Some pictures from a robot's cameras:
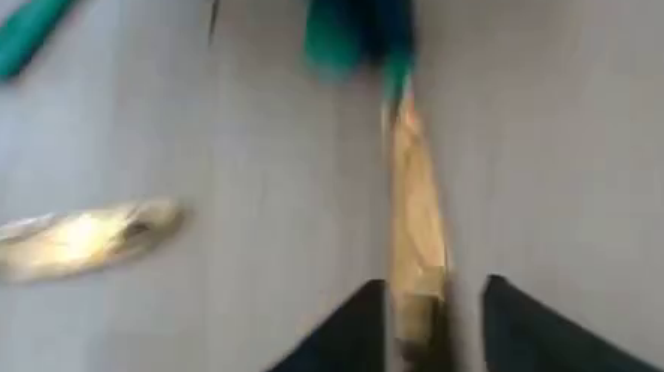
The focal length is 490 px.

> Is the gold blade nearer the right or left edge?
left
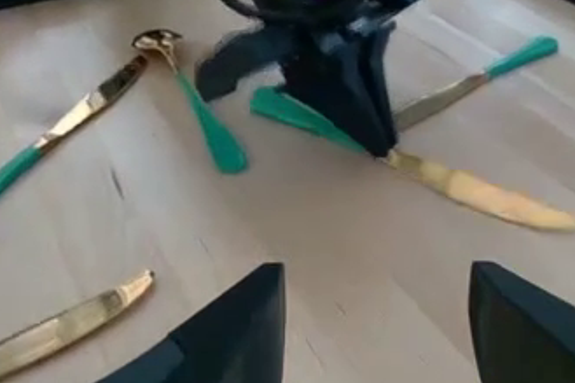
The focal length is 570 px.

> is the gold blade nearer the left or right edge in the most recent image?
right
